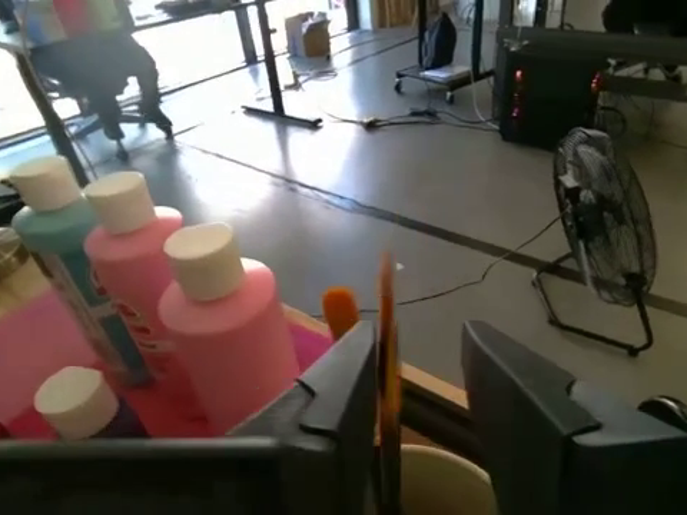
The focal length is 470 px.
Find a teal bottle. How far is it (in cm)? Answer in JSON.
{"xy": [53, 223], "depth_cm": 25.2}
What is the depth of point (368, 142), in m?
2.854
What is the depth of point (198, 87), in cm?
382.5
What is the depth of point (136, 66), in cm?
254.0
